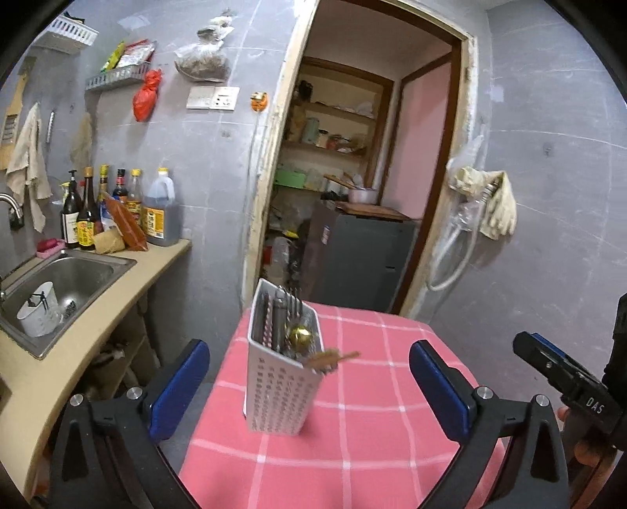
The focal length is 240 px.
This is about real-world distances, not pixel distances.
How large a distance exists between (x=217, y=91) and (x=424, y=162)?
1.222 m

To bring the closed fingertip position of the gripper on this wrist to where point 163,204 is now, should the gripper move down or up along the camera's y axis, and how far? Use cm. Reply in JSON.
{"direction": "up", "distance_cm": 25.0}

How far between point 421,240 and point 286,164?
1.416m

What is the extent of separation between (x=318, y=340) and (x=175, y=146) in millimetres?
779

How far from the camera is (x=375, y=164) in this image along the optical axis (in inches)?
73.44

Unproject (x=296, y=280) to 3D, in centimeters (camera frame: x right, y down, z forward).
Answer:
(-10.6, 5.8, 192.5)

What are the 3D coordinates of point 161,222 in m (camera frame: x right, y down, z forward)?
(-0.468, -0.160, 0.646)

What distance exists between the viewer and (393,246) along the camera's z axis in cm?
130.4

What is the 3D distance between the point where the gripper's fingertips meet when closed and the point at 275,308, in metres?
0.162

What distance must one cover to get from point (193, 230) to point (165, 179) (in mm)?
214

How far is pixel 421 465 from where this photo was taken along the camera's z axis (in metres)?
0.226

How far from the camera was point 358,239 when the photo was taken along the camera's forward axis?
1.253 m

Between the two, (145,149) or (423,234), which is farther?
(423,234)

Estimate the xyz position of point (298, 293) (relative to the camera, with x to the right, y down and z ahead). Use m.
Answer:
(-0.091, 0.159, 1.864)

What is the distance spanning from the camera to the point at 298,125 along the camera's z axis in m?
1.751

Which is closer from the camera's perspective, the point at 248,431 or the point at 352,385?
the point at 248,431

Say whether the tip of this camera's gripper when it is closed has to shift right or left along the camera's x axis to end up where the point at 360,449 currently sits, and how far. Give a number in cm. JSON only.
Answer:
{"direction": "right", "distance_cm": 6.8}

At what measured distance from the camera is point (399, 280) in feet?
4.610

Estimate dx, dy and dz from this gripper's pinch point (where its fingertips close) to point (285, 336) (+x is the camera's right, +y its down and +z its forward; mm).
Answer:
(-29, 43, 159)

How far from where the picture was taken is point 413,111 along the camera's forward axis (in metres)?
1.361

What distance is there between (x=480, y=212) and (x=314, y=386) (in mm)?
821

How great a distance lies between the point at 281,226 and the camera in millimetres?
2095

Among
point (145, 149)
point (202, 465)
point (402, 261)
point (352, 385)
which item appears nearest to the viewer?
point (202, 465)

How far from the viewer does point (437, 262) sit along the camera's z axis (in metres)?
0.782

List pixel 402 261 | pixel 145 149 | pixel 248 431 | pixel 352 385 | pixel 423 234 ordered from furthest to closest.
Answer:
pixel 402 261 → pixel 423 234 → pixel 145 149 → pixel 352 385 → pixel 248 431

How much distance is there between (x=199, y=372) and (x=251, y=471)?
213 millimetres

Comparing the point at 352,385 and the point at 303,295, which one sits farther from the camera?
the point at 303,295
